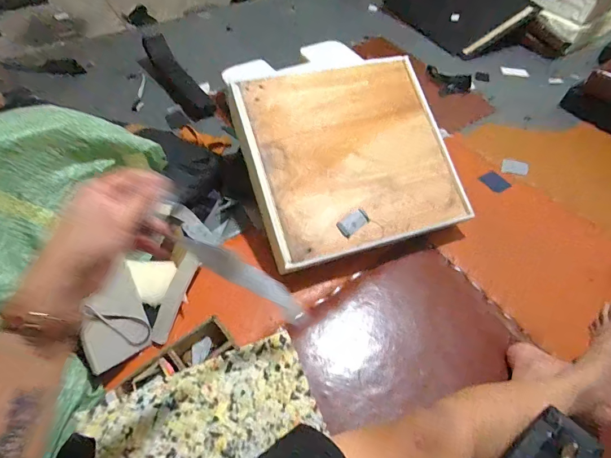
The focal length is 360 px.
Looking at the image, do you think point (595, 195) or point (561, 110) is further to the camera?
point (561, 110)

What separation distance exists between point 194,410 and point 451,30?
6.653ft

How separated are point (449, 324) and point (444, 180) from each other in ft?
1.232

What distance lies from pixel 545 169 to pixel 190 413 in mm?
1228

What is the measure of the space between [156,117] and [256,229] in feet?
2.078

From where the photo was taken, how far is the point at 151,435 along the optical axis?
568 mm

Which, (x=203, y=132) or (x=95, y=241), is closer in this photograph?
(x=95, y=241)

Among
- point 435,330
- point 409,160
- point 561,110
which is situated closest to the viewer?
point 435,330

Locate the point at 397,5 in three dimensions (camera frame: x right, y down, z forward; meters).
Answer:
(0.505, -1.225, 1.949)

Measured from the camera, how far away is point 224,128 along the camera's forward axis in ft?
4.061

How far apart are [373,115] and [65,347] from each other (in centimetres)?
87.5

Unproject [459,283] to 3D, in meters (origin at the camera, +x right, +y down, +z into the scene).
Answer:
(0.394, 0.141, 0.910)

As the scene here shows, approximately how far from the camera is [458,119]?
141.7 centimetres

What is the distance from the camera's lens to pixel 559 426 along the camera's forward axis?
54.3cm

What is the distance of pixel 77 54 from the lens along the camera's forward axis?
1778 millimetres

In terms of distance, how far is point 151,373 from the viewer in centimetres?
67.5

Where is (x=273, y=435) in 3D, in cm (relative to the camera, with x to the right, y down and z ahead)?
(-5.3, 34.0, 58.4)

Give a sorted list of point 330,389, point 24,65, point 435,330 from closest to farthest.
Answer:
1. point 330,389
2. point 435,330
3. point 24,65

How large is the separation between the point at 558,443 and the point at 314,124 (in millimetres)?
801

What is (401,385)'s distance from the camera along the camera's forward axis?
759 millimetres

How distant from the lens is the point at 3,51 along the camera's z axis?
161.7 centimetres

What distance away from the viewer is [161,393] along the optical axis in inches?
23.57

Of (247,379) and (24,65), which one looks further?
(24,65)
